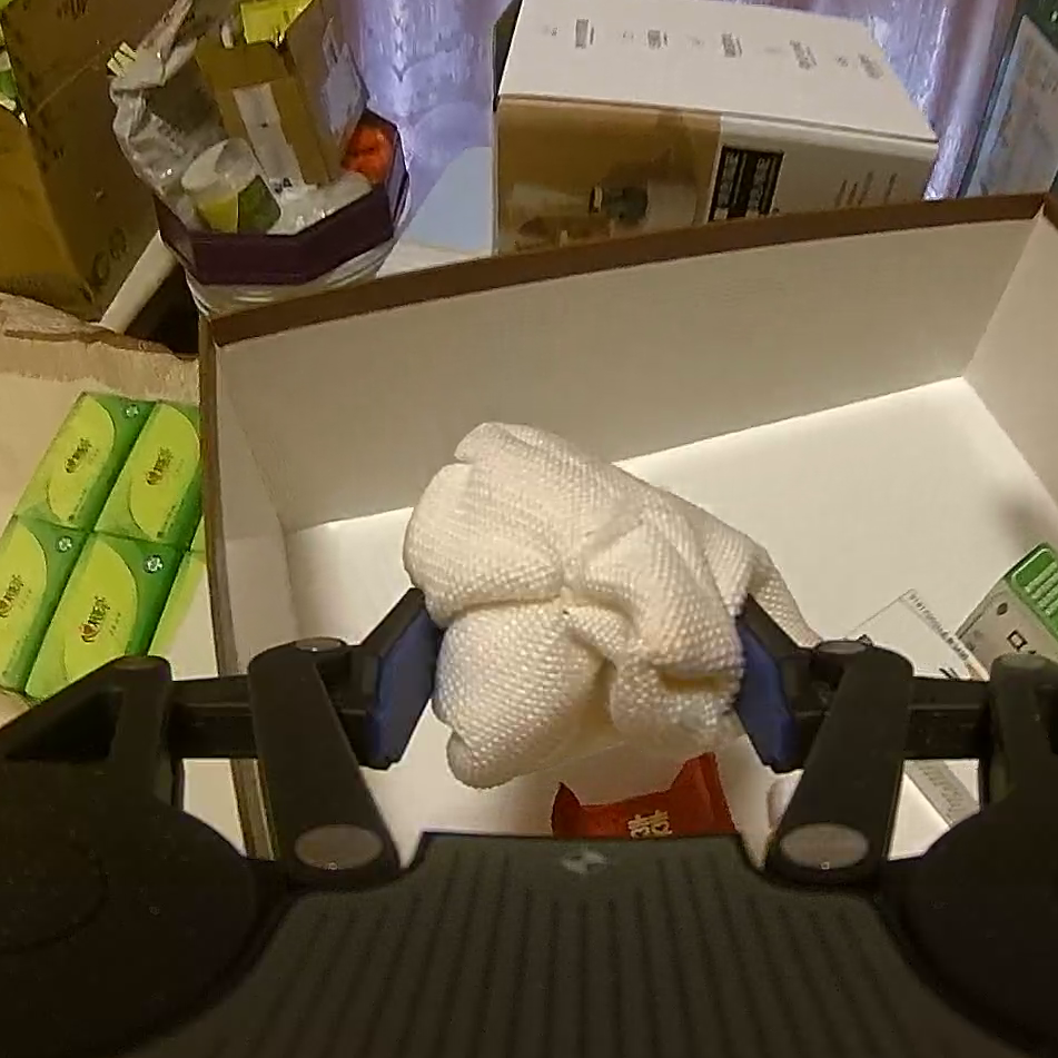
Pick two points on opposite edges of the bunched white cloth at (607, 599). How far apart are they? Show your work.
Physical size ≈ 5.3 cm
Opposite edges: (575, 447), (638, 744)
Apparent size = √((638 − 575)² + (744 − 447)²) = 304 px
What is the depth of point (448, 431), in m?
0.30
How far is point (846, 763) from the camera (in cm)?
7.3
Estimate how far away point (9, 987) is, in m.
0.04
